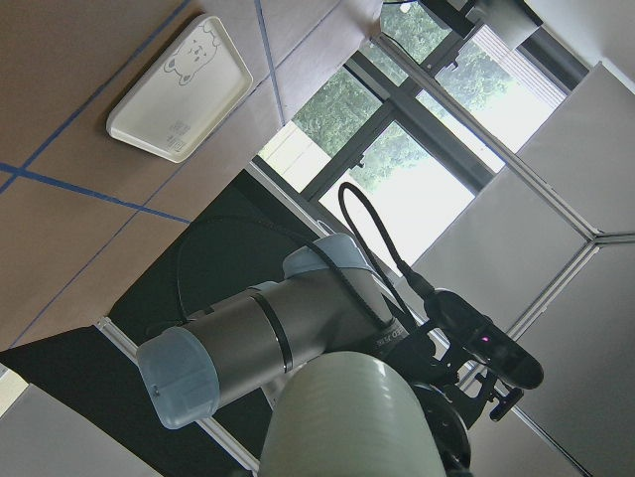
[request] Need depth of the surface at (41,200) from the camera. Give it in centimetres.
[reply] 64.1 centimetres
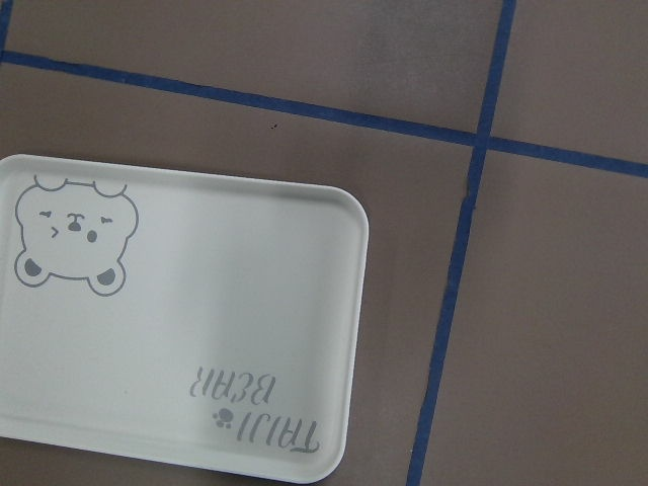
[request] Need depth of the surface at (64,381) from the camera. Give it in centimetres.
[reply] 37.2 centimetres
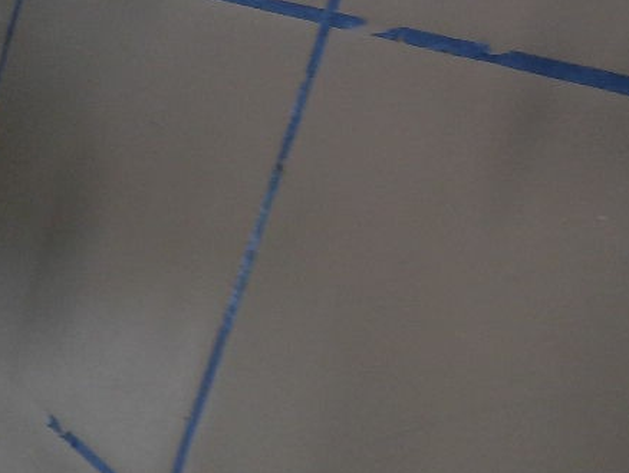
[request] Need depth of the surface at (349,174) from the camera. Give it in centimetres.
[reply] 44.1 centimetres
